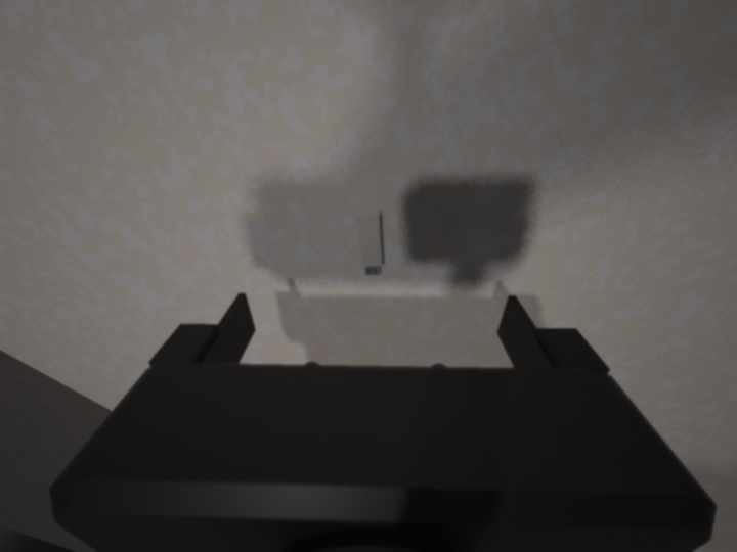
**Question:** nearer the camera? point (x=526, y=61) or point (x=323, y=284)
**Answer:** Looks like point (x=526, y=61).

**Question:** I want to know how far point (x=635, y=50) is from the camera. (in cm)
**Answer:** It's about 11.4 centimetres away.

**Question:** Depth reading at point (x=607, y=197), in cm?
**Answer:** It's 14.2 centimetres away.

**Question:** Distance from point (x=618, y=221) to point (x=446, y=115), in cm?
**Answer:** Best guess: 10.2 centimetres.

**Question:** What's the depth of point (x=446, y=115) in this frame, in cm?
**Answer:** 12.8 centimetres.

